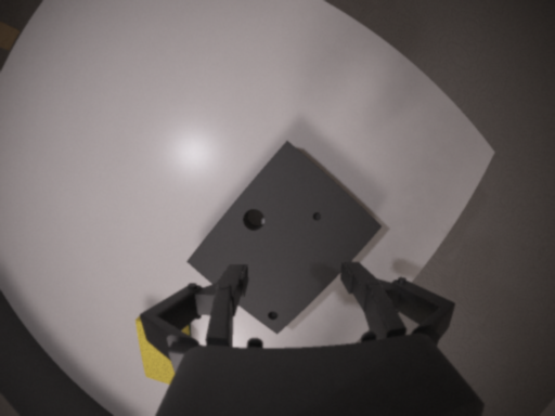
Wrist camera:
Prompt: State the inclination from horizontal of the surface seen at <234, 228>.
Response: roughly 0°

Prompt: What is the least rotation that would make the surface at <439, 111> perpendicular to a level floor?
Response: roughly 90°

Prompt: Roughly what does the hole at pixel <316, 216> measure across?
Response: roughly 0.8 centimeters

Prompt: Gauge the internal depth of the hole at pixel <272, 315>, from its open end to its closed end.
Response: roughly 0.8 centimeters

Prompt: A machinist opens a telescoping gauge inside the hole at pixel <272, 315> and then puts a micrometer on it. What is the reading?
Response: roughly 1.1 centimeters

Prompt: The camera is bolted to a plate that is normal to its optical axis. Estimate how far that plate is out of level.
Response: roughly 6°

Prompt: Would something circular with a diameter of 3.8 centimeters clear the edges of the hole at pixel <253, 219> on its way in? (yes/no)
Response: no

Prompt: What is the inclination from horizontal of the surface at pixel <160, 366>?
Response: roughly 0°

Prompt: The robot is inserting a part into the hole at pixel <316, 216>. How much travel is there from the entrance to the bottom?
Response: roughly 0.6 centimeters

